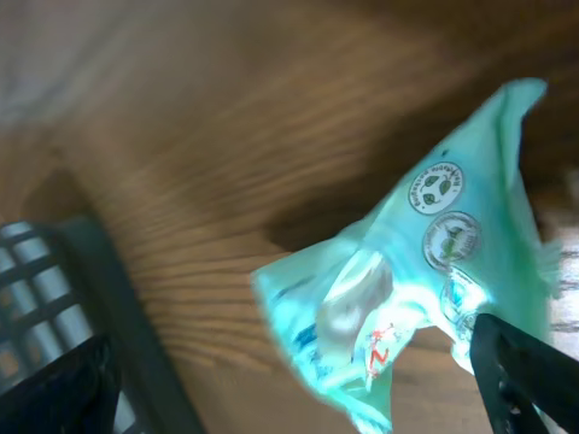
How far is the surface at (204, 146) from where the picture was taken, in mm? 193 millimeters.
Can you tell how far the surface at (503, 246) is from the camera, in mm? 90 millimeters.
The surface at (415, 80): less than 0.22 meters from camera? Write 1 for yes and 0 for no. 1
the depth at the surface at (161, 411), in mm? 307 millimeters.
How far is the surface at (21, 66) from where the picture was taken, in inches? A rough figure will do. 12 inches.
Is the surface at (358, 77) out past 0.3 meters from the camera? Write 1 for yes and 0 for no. 0
